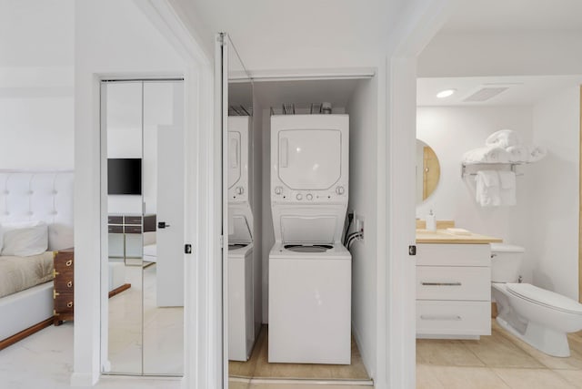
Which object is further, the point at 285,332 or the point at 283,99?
the point at 283,99

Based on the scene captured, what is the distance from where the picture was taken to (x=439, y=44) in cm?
224

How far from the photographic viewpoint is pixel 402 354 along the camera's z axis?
67.3 inches

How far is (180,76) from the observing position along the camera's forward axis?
1950 mm

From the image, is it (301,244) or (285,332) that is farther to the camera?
(301,244)

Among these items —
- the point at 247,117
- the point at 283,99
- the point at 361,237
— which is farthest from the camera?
the point at 283,99

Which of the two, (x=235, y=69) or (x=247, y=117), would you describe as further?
(x=247, y=117)

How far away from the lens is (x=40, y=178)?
3016mm

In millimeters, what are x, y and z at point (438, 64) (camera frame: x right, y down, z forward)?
(1085, -955, 2236)

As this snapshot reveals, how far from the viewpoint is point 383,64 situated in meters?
1.78

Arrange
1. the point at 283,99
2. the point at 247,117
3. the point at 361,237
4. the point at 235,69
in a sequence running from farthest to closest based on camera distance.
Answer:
1. the point at 283,99
2. the point at 361,237
3. the point at 247,117
4. the point at 235,69

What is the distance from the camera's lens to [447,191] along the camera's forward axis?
3066 mm

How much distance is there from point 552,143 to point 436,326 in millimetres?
2007

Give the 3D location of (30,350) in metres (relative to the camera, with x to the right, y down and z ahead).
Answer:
(-2.01, 1.20, 2.35)

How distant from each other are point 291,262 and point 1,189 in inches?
120

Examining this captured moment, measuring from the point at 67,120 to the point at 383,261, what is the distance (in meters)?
3.37

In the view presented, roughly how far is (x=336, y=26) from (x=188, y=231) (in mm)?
1413

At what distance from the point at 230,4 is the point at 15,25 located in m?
1.45

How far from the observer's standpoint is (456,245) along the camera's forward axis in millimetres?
2432

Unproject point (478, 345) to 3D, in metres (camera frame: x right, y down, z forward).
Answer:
(1.52, 1.22, 2.47)

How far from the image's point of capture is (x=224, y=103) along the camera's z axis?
1463mm

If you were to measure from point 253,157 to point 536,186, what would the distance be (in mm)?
2767

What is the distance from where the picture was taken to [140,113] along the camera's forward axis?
200cm
